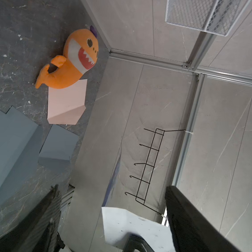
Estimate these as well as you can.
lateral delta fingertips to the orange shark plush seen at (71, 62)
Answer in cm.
12 cm left

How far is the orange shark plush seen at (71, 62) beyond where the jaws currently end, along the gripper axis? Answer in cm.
39 cm

